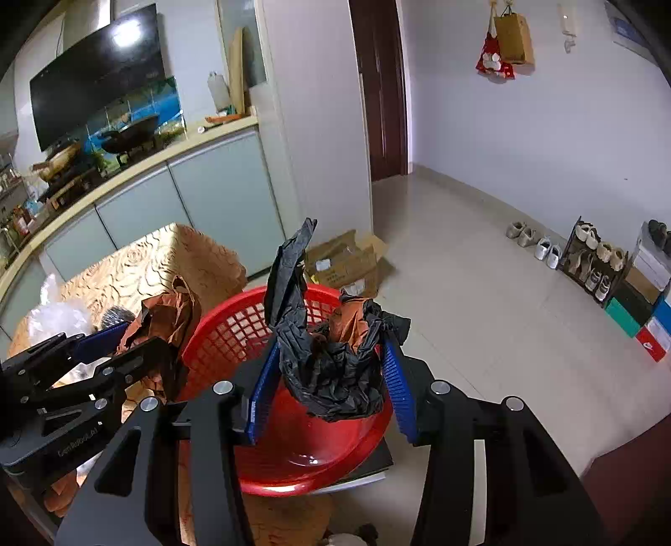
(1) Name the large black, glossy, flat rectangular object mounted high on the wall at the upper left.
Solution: a television
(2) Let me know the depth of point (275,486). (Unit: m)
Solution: 0.13 m.
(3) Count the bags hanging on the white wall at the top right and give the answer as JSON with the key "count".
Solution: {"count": 2}
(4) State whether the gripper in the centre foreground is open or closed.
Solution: closed on a black plastic bag
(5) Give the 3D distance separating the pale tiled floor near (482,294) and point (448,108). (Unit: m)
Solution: 1.39 m.
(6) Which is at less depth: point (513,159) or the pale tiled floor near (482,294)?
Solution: The pale tiled floor near (482,294).
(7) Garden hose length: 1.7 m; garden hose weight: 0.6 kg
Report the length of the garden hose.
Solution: 1.7 m
